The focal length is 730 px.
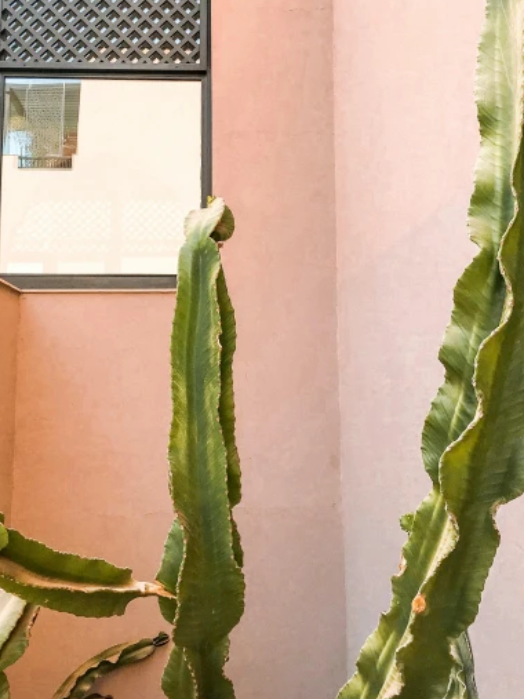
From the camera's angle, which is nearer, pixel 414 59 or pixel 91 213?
pixel 414 59

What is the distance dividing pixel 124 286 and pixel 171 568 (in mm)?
2033

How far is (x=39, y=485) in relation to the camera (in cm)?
268

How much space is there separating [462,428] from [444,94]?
4.10ft

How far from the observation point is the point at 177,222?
2.90m

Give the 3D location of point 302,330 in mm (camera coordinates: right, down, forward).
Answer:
(152, -75, 2772)

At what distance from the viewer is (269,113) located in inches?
111

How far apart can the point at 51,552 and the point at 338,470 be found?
6.55ft

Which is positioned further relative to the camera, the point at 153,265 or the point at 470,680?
the point at 153,265

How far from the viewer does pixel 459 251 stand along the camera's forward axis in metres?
1.74

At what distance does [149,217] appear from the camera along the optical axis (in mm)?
2893

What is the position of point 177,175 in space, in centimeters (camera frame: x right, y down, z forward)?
(-34, -70, 290)

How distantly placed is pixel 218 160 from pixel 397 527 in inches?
59.1

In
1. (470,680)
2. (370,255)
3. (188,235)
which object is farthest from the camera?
(370,255)

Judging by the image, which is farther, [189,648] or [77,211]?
[77,211]

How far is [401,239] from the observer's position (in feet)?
6.86

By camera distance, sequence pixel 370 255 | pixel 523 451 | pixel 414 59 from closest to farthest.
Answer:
pixel 523 451, pixel 414 59, pixel 370 255

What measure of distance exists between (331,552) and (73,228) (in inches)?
62.1

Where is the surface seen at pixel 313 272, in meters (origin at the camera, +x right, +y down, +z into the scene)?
(0.20, -0.30, 2.80)

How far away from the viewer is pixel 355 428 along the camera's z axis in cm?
256

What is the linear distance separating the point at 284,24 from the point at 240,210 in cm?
79

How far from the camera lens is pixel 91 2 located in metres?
2.90

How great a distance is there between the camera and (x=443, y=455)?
0.74 meters
